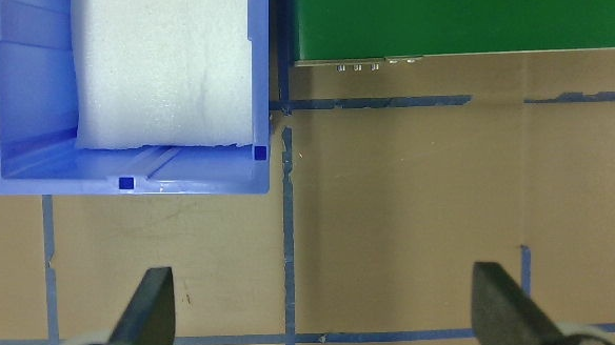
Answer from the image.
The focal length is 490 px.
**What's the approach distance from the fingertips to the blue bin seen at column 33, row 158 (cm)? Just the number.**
22.5

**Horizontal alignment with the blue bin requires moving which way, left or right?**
left

